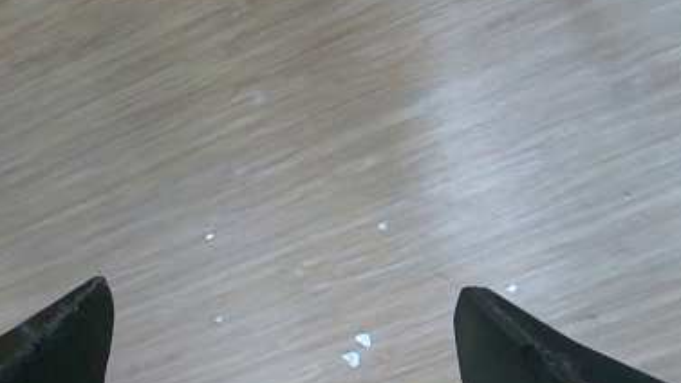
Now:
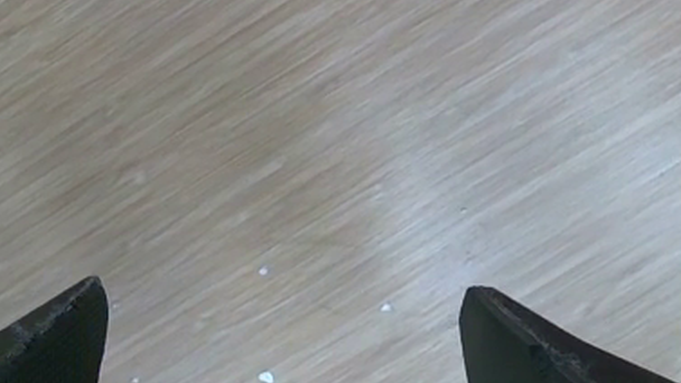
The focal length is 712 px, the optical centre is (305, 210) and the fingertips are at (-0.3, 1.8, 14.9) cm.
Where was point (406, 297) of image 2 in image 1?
[538, 280]
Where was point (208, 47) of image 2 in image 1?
out of view
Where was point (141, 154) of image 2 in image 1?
[265, 70]
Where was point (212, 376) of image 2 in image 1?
[303, 329]
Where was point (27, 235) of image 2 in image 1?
[120, 142]
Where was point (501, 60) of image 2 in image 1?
out of view
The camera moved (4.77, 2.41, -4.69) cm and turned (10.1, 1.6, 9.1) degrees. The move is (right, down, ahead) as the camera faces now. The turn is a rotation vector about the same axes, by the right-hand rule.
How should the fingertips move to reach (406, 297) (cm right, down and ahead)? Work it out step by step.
Match in image 1: (538, 280)
Lens distortion: small
Corrected for the turn = (538, 280) rotated by (-10.1, -1.6, -9.1) degrees = (541, 371)
Disparity in x = 541 − 406 = 135 px
Pixels from centre = 541 − 305 = 236 px
Depth = (focal length × move right − pixels from centre × move ahead) / disparity = (712 × 4.77 − 236 × (-4.69)) / 135 = (3396.24 − (-1106.84)) / 135 = 4503.08 / 135 = 33.4 cm
Right of the camera = (x − centre x) × depth / focal length = (406 − 305) × 33.4 / 712 = 4.7 cm
Down from the camera = (y − centre y) × depth / focal length = (297 − 210) × 33.4 / 712 = 4.1 cm
Offset = (right, down, depth) − fingertips = (4.7, 4.1, 33.4) − (-0.3, 1.8, 14.9) = (5.0, 2.3, 18.5) cm
If I closed now, would that point be between the fingertips? no
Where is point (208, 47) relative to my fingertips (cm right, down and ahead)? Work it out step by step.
Match in image 1: out of view, so can't triangulate
Depth by eye ≈ 32.2 cm
Right of the camera = (x − centre x) × depth / focal length = (208 − 305) × 32.2 / 712 = -4.4 cm
Down from the camera = (y − centre y) × depth / focal length = (47 − 210) × 32.2 / 712 = -7.4 cm
Offset = (right, down, depth) − fingertips = (-4.4, -7.4, 32.2) − (-0.3, 1.8, 14.9) = (-4.1, -9.2, 17.3) cm
If I closed now, would that point be between the fingertips? no
